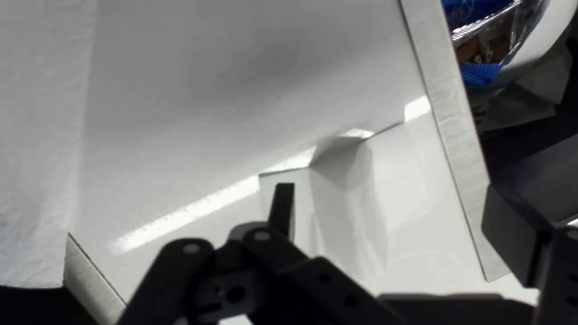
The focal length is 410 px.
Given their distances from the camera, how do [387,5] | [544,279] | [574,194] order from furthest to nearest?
[574,194]
[387,5]
[544,279]

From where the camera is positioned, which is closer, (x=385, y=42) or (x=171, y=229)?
(x=385, y=42)

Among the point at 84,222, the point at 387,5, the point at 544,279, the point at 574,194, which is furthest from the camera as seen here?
the point at 574,194

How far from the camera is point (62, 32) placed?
0.172 m

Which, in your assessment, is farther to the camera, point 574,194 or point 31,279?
point 574,194

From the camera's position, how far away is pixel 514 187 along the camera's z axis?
0.280 metres

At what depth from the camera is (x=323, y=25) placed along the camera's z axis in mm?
180

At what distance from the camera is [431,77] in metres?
0.192

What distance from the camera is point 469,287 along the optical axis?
9.51 inches

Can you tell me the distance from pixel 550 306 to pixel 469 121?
0.137m

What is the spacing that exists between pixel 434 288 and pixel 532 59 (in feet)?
0.788

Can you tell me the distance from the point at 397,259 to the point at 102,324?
0.530 ft

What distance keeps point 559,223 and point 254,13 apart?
209 millimetres

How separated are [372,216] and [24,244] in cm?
16.7

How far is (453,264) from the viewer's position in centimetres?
23.4

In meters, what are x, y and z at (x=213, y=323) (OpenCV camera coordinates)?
(-0.021, 0.045, 0.117)

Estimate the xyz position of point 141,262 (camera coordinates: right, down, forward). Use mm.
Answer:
(-74, 51, 214)

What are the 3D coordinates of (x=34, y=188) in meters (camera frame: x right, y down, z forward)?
(-0.113, 0.011, 0.192)

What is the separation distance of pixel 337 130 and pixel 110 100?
10.2cm

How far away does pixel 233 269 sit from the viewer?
0.114 metres

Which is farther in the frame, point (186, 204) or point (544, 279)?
point (186, 204)

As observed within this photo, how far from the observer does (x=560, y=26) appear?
33.9cm

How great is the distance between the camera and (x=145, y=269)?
21.6 cm
